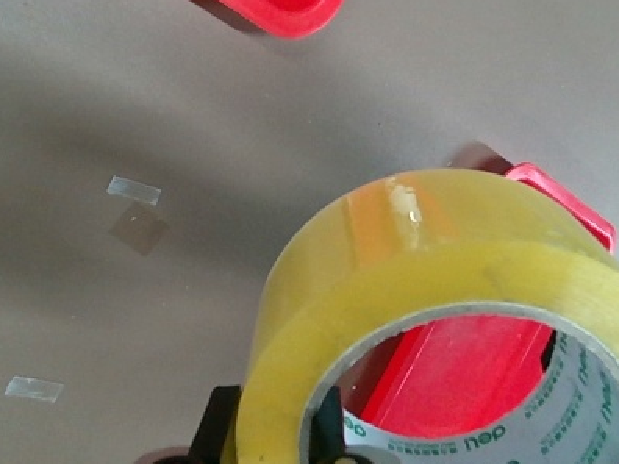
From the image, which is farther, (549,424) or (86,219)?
(86,219)

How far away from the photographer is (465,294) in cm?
12.5

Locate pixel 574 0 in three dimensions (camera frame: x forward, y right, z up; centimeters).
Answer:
(51.8, 23.4, 20.4)

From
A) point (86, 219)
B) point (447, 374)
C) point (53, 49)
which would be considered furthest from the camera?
point (447, 374)

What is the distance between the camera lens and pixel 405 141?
0.47 metres

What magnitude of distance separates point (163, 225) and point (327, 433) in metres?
0.26

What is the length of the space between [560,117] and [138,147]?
0.42 m

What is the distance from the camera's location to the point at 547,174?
1.965 ft

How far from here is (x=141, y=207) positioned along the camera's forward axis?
359 millimetres

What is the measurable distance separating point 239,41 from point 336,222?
0.23m

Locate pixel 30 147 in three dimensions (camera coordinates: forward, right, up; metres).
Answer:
(0.310, -0.144, 0.044)

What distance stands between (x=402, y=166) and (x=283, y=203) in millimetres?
111

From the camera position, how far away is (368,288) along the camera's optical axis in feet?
0.41

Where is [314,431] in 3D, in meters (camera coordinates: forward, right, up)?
(0.140, 0.001, -0.045)

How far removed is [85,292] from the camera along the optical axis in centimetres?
36.1

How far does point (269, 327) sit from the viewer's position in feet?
0.45

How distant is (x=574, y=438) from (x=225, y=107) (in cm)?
26.9

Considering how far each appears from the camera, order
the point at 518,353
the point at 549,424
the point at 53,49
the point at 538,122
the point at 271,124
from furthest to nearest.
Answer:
the point at 518,353, the point at 538,122, the point at 271,124, the point at 53,49, the point at 549,424

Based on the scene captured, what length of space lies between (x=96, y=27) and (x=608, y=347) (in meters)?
0.28

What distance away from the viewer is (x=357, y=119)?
42.9 centimetres

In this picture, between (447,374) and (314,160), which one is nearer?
(314,160)

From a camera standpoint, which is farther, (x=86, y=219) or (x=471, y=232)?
(x=86, y=219)

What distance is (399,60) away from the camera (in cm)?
43.0
